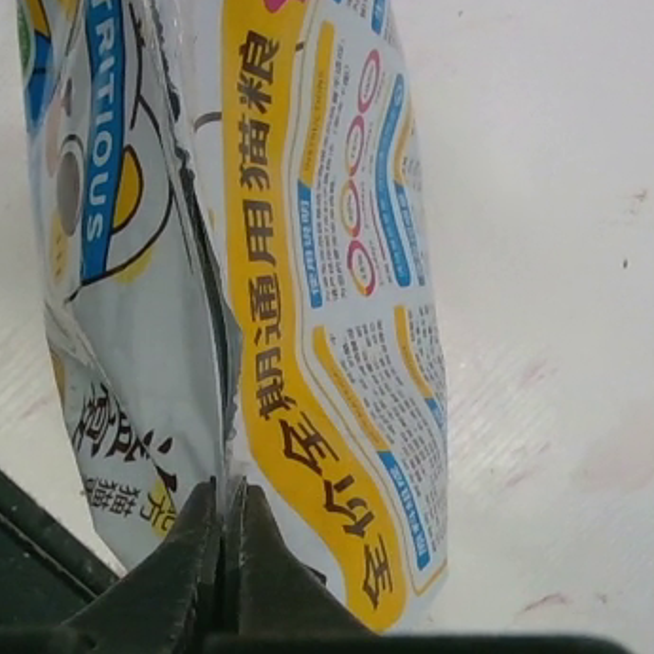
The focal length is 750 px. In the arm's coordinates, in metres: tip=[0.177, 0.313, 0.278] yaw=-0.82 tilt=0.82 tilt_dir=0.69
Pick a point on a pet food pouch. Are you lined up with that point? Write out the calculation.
Pet food pouch: pixel (226, 177)
Spot straight below the gripper: (222, 413)
Gap right in the picture ≈ 0.000 m
Gap up in the picture ≈ 0.073 m
Picture right, in the arm's axes = (cos(yaw), sin(yaw)) = (cos(-0.82), sin(-0.82)) = (0.682, -0.731)
Picture up, in the arm's axes = (-sin(yaw), cos(yaw)) = (0.731, 0.682)
Move = gap right × picture right + gap up × picture up = 0.000 × (0.682, -0.731) + 0.073 × (0.731, 0.682) = (0.053, 0.050) m
Goal = tip + move = (0.177, 0.313) + (0.053, 0.050) = (0.230, 0.363) m
Length of the move = √(0.053² + 0.050²) = 0.073 m
Lined up (within 0.02 m)? 0.073 ≥ 0.02, so no
